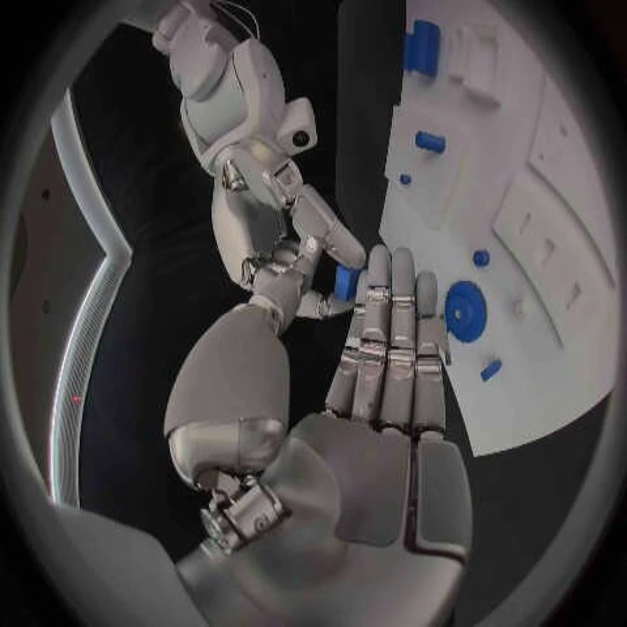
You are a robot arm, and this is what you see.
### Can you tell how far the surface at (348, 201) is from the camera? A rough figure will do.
I'd say 56 cm.

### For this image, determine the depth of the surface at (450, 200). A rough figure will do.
Approximately 16 cm.

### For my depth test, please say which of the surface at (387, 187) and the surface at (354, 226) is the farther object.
The surface at (354, 226) is farther.

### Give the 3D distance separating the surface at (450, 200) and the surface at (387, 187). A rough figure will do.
Around 17 cm.

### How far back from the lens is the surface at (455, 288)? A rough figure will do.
Roughly 17 cm.

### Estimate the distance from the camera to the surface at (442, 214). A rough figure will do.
Roughly 18 cm from the viewpoint.

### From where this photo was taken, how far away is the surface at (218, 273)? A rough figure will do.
The surface at (218, 273) sits about 87 cm away.

